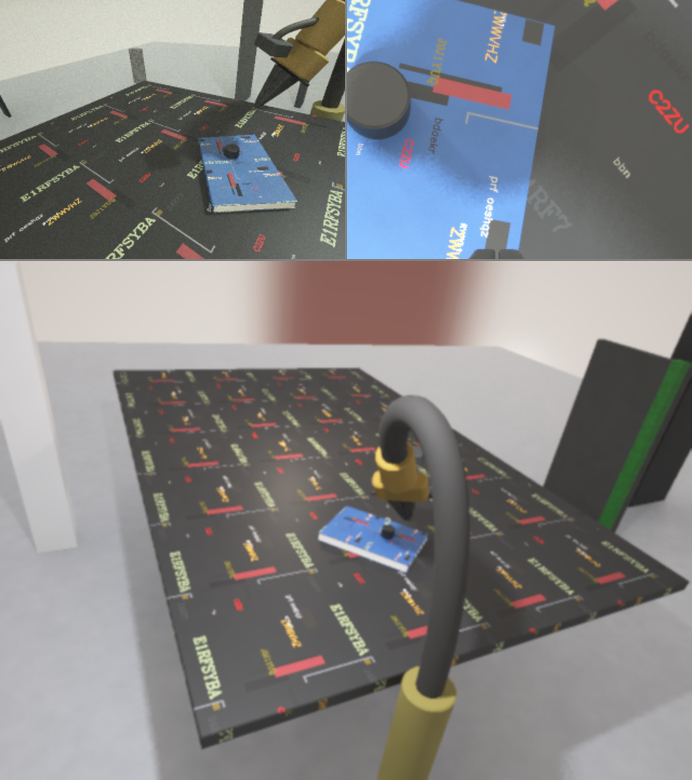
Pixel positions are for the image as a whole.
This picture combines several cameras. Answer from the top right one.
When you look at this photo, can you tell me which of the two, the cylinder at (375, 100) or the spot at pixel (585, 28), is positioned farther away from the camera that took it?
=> The spot at pixel (585, 28)
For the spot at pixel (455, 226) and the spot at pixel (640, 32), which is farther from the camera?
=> The spot at pixel (640, 32)
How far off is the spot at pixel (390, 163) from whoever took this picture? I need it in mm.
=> 221 mm
